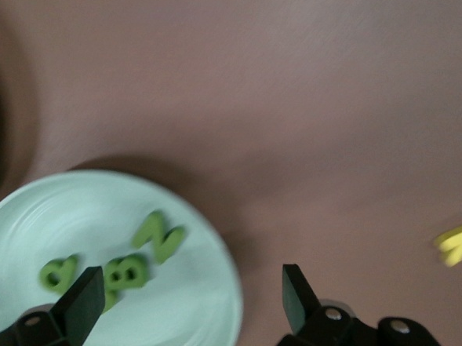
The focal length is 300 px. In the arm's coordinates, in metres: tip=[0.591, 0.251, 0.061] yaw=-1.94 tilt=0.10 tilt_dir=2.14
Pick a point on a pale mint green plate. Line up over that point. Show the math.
Pale mint green plate: pixel (85, 213)
Spot straight below the gripper: (202, 229)
Offset right in the image ≈ -0.088 m
Offset up in the image ≈ 0.008 m
Image right, in the arm's axes = (cos(yaw), sin(yaw)) = (cos(-1.94), sin(-1.94)) = (-0.361, -0.933)
Image up, in the arm's axes = (-sin(yaw), cos(yaw)) = (0.933, -0.361)
Move = offset right × image right + offset up × image up = -0.088 × (-0.361, -0.933) + 0.008 × (0.933, -0.361) = (0.039, 0.079) m
New position = tip + move = (0.591, 0.251) + (0.039, 0.079) = (0.630, 0.330) m
Distance to move = √(0.039² + 0.079²) = 0.088 m
Lined up before moving (within 0.02 m)? 0.088 ≥ 0.02, so no
